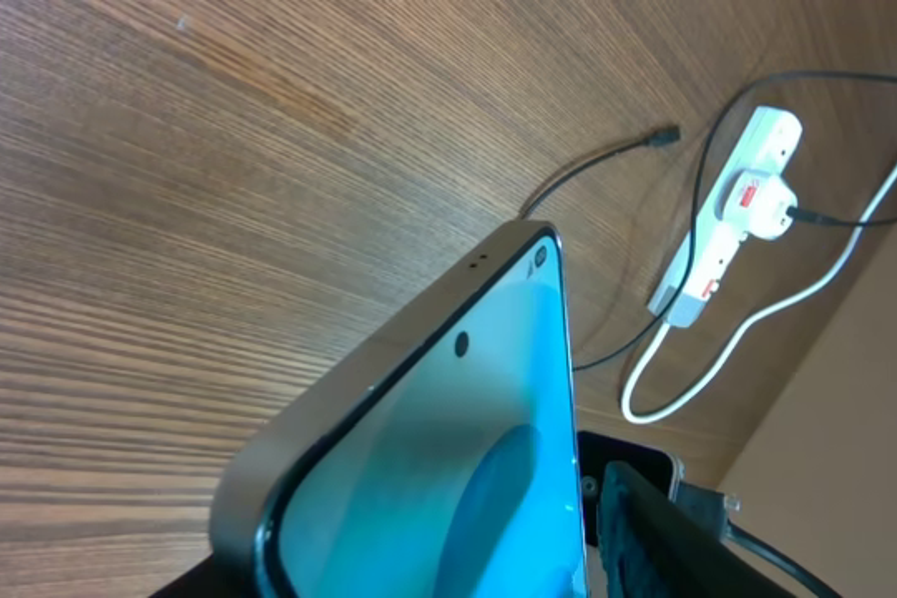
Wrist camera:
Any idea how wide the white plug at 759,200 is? 4.7 centimeters
